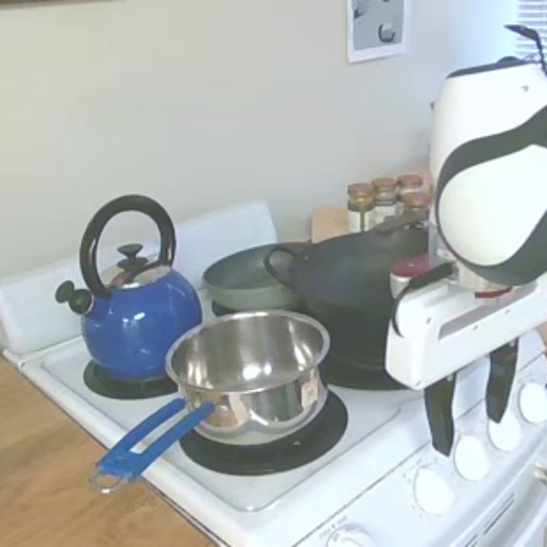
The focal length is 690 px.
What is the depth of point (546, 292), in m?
0.66
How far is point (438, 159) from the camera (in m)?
0.56
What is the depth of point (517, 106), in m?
0.52
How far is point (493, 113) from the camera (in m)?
0.52
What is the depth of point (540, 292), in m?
0.65
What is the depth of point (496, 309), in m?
0.62
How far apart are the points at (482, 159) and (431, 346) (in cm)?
19.4
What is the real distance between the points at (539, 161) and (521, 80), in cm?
13.4
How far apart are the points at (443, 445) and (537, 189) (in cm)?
32.0
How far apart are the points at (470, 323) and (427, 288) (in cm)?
5.8
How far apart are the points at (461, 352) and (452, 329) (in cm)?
2.7
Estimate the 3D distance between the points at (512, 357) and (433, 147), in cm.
23.2
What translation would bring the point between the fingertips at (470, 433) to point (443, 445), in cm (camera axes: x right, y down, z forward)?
-3.3, 0.4, -2.9
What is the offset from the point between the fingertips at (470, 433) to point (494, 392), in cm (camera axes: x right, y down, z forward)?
2.6, -3.9, 0.6
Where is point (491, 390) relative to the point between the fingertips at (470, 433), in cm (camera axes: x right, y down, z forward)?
2.4, -4.0, 0.9
